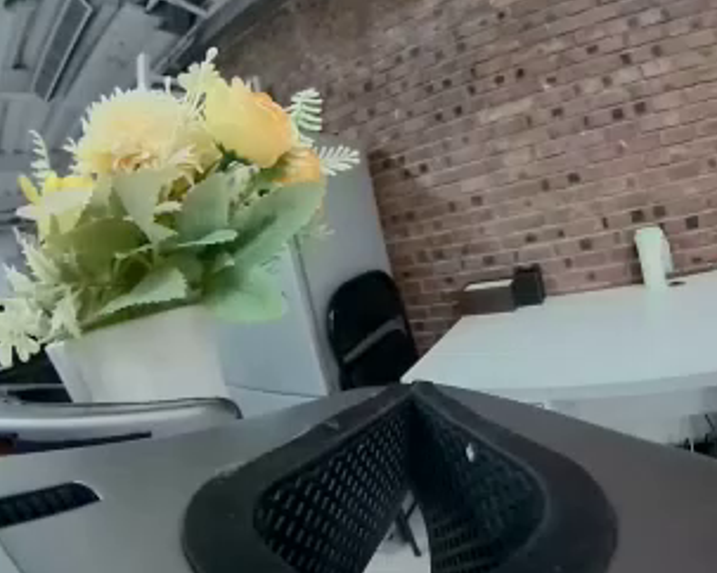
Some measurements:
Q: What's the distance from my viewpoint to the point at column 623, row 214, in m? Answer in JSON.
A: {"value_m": 0.975}
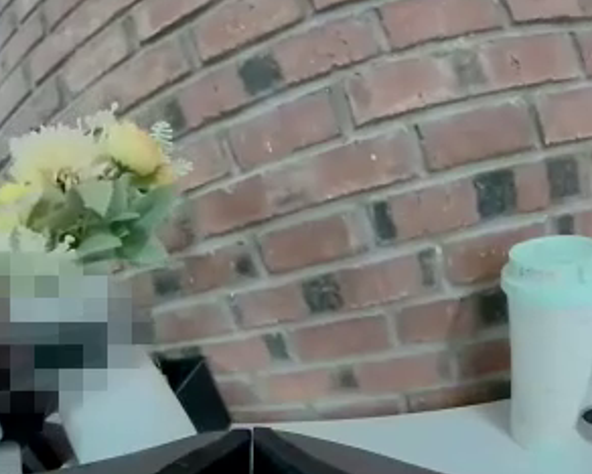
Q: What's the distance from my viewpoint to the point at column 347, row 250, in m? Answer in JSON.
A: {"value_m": 0.312}
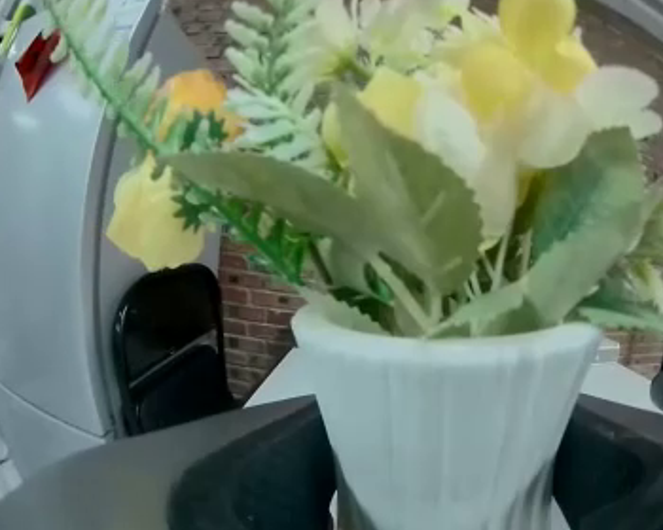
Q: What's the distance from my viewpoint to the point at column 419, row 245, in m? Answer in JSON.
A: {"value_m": 0.052}
